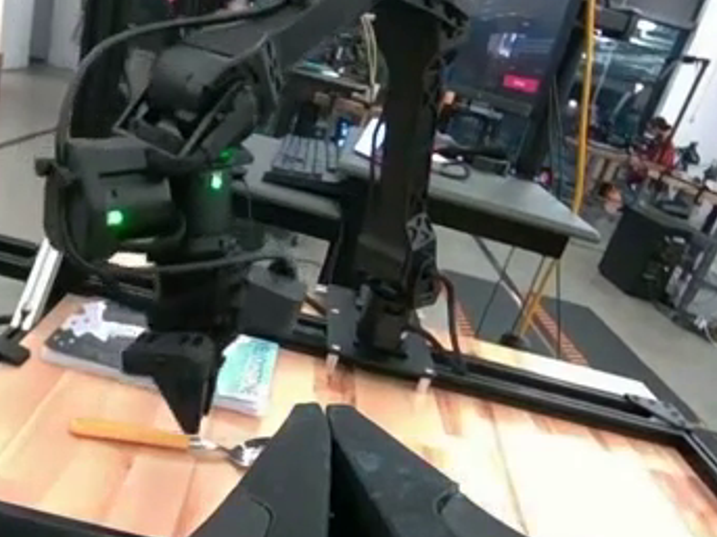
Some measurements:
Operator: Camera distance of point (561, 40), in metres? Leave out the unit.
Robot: 1.085
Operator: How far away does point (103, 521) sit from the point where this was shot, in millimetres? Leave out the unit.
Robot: 430
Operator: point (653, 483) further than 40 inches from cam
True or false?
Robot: false
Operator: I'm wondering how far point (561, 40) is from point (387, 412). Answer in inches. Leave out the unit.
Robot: 26.6
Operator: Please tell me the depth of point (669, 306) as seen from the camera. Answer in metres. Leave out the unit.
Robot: 5.193
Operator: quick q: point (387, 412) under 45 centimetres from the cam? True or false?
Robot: false
